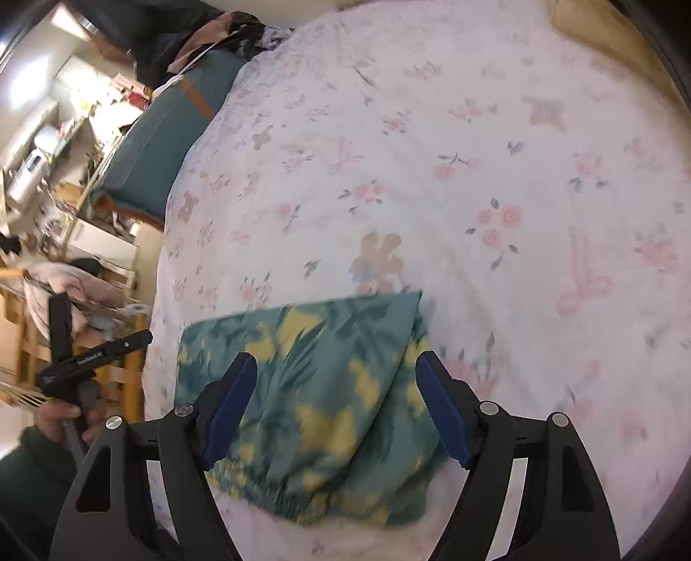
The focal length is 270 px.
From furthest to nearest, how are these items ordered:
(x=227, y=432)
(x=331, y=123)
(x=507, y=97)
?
(x=331, y=123) > (x=507, y=97) > (x=227, y=432)

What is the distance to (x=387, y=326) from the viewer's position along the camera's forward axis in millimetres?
182

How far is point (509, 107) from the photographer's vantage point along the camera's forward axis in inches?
7.81

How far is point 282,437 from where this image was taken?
16.4 centimetres

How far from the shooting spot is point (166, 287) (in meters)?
0.400

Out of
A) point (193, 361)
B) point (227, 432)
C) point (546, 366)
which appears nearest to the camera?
point (227, 432)

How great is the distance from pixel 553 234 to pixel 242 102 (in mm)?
738

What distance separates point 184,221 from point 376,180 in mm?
396

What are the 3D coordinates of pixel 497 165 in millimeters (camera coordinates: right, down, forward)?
(135, -102, 193)

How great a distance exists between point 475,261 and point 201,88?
2.985ft

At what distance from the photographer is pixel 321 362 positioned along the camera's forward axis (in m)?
0.185

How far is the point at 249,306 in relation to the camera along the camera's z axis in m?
0.285

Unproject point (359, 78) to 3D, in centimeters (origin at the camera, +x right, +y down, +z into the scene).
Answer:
(2.5, -32.8, 34.3)

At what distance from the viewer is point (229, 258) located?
1.103 feet

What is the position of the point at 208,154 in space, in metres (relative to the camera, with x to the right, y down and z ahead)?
(-0.298, -0.279, 0.483)

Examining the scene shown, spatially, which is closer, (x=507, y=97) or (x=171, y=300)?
(x=507, y=97)

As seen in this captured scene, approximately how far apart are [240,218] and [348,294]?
22.1 centimetres

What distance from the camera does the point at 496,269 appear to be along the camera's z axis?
0.172 meters

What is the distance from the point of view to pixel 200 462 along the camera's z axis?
0.054 meters

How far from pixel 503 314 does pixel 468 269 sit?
4.3cm

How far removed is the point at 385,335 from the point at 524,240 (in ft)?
0.416

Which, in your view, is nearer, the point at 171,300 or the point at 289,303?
the point at 289,303

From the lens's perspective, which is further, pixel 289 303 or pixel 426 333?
pixel 289 303
